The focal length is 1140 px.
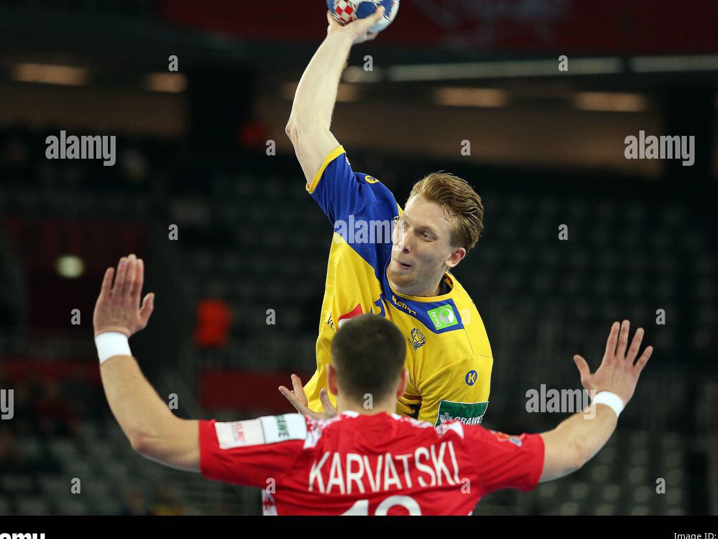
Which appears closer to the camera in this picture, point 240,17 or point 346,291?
point 346,291

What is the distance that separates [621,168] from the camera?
89.0 ft

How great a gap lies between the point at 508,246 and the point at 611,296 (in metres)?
2.33

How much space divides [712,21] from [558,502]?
1015 centimetres

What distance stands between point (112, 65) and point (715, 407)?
14.9m

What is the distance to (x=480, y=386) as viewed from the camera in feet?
22.7

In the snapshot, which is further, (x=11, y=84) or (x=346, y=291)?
(x=11, y=84)

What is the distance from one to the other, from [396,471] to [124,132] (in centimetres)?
2324

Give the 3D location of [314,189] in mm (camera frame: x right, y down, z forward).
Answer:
(-264, -478, 6844)

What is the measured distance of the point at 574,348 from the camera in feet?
68.4

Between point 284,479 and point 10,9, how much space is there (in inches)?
750

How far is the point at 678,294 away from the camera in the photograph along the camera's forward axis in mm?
22947

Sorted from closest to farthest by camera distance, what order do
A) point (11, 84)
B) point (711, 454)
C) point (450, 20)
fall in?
point (711, 454)
point (450, 20)
point (11, 84)

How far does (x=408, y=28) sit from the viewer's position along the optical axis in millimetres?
22108

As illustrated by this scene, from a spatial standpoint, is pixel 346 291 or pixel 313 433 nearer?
pixel 313 433

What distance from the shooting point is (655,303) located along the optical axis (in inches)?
891

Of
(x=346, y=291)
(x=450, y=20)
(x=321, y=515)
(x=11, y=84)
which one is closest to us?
(x=321, y=515)

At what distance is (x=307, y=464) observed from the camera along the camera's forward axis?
4737 millimetres

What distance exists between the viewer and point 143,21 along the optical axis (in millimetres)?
22184

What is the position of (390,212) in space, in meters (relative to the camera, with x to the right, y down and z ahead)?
(0.19, -0.34, 6.97)

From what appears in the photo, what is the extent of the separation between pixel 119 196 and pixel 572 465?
61.5 ft

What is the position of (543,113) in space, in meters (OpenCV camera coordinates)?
(4.55, -3.85, 28.16)

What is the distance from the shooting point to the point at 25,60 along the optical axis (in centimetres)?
2531
